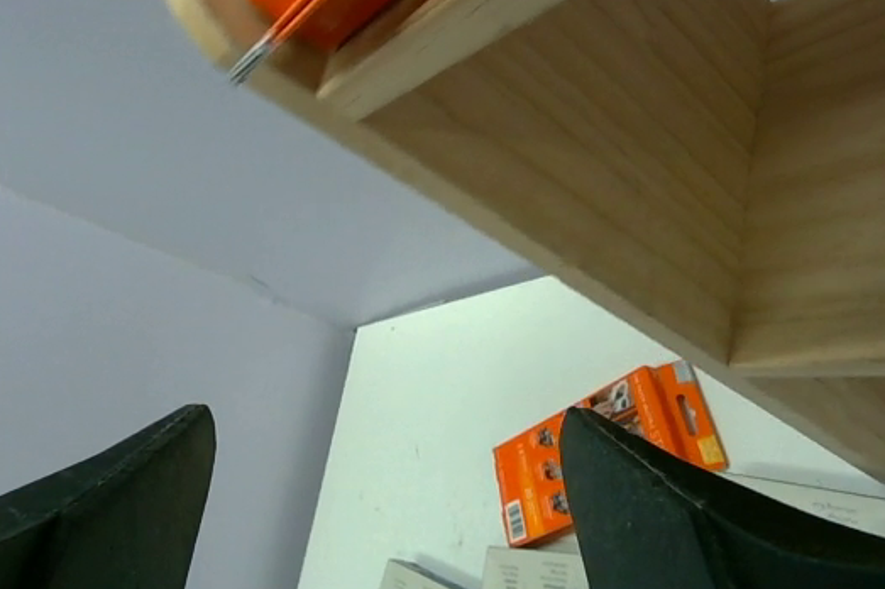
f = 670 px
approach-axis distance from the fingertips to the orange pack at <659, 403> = 20.8 centimeters
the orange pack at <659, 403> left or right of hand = Right
